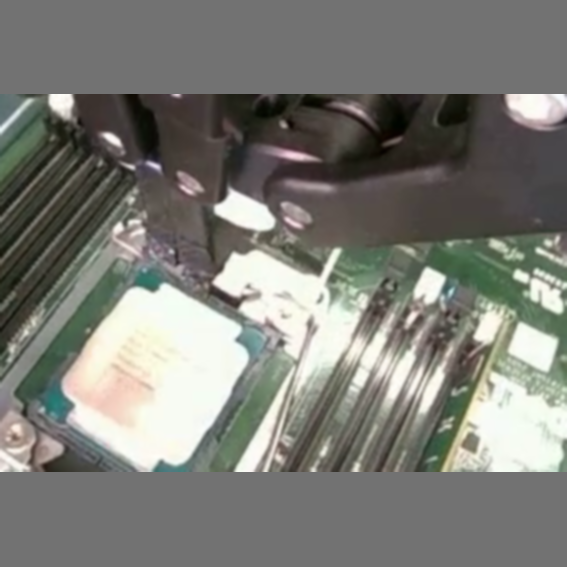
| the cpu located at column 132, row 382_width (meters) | 0.044 |
